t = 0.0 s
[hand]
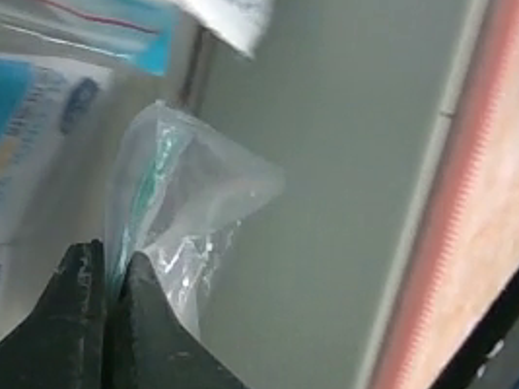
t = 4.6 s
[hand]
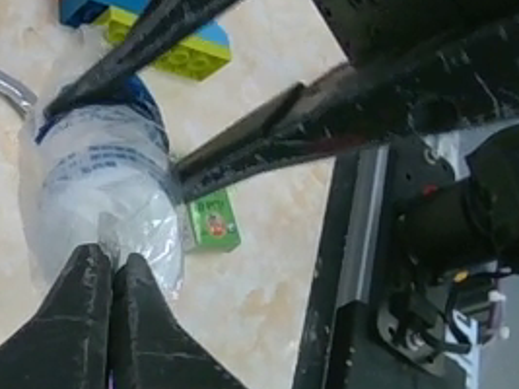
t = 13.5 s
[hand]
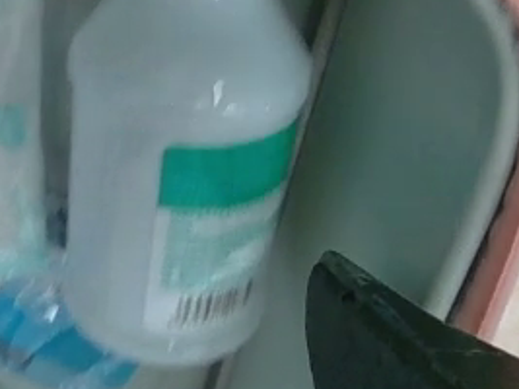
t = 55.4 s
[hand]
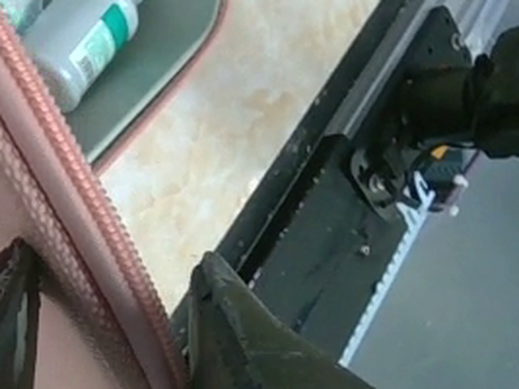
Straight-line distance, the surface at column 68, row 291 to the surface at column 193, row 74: 42.6 centimetres.
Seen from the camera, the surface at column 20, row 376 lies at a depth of 10.6 centimetres.
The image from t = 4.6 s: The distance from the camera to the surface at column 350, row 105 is 17.7 centimetres.
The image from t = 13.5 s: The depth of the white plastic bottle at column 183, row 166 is 15.2 centimetres.
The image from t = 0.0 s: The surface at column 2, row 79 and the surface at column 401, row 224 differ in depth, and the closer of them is the surface at column 2, row 79.
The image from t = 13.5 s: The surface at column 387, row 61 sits 16.1 centimetres from the camera.
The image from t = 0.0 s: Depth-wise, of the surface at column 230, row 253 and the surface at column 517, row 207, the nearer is the surface at column 230, row 253.
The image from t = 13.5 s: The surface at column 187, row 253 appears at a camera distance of 16.2 centimetres.
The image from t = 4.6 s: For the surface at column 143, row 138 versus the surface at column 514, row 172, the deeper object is the surface at column 514, row 172.
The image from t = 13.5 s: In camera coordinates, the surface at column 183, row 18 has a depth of 14.7 centimetres.
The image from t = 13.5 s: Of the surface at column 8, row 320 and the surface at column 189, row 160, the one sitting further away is the surface at column 8, row 320.
